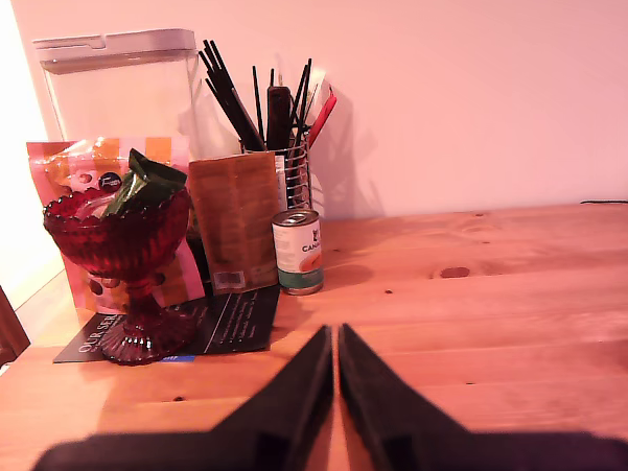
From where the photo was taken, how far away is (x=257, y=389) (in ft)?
1.303

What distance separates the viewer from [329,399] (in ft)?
0.374

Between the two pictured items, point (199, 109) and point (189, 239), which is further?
point (199, 109)

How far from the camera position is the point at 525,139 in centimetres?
71.8

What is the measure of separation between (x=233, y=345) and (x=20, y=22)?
58.3 centimetres

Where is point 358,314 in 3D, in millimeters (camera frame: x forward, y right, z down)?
(494, 47, 84)

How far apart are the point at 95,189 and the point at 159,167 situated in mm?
115

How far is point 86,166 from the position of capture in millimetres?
505

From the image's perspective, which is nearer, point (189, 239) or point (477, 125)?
point (189, 239)

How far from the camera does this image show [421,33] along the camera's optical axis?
674 millimetres

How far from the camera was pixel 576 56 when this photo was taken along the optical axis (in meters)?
0.671

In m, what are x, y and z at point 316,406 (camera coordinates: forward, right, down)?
(0.094, 0.000, 0.034)

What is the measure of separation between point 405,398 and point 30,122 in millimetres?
842

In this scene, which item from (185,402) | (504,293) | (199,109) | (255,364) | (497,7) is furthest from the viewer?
(497,7)

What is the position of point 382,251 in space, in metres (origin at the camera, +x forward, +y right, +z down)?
(0.642, 0.094, 0.021)

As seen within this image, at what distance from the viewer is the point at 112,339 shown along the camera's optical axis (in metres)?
0.477

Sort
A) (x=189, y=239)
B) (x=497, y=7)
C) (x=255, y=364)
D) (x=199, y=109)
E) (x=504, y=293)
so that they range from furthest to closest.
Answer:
(x=497, y=7)
(x=199, y=109)
(x=189, y=239)
(x=504, y=293)
(x=255, y=364)

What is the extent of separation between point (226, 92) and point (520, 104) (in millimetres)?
433

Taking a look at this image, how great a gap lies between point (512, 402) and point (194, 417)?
244mm

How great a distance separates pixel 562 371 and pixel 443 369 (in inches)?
3.66

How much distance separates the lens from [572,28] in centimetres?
65.7

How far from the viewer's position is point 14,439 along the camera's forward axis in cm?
37.0

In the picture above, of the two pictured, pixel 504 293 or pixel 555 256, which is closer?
pixel 504 293
